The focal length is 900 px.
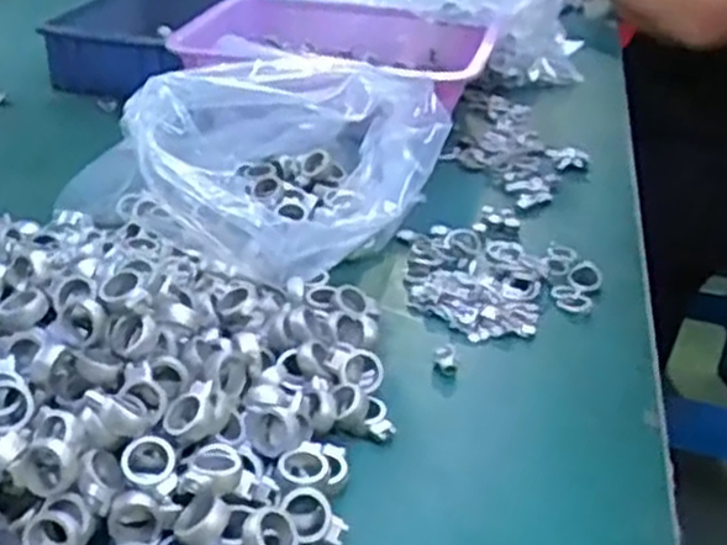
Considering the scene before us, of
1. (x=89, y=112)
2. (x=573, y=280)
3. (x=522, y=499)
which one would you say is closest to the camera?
(x=522, y=499)

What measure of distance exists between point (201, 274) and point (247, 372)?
12.6 centimetres

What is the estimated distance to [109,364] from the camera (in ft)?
1.521

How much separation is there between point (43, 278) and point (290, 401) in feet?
0.505

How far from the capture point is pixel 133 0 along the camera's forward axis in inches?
43.16

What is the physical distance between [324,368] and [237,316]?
63 mm

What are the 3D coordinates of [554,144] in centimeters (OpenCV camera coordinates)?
(17.2, -11.7, 85.0)

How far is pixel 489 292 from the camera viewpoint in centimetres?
62.6

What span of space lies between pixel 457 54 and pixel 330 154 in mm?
309

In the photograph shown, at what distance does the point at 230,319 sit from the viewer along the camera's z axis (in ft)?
1.785

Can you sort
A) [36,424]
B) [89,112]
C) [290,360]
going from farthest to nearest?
1. [89,112]
2. [290,360]
3. [36,424]

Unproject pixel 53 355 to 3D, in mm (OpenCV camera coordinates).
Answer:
(-158, 43, 447)

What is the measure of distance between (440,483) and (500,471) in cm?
3.6

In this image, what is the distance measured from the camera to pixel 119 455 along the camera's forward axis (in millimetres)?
434

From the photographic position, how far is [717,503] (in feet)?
4.641

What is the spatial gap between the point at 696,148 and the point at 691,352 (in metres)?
0.720

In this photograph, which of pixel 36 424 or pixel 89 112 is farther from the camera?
pixel 89 112

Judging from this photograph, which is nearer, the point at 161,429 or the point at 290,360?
the point at 161,429

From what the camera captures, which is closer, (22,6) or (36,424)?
(36,424)

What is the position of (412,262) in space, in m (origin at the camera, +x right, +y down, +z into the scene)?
(0.035, -0.008, 0.668)

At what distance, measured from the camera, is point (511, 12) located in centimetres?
95.2

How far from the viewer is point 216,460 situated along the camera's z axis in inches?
17.21

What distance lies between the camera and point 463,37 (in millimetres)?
926
